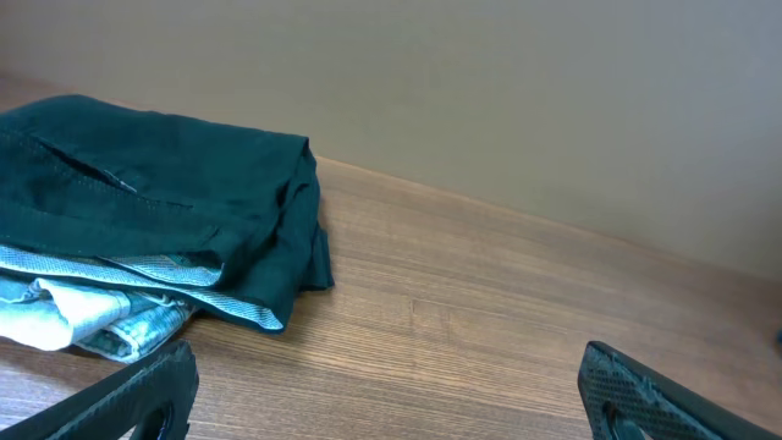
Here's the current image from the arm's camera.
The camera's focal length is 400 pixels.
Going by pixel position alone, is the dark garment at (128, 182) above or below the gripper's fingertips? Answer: Above
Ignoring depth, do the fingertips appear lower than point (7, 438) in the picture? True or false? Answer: False
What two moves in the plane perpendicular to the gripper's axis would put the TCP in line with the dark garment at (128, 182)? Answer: 204 millimetres left; 36 millimetres down
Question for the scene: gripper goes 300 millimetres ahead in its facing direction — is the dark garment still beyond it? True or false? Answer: False
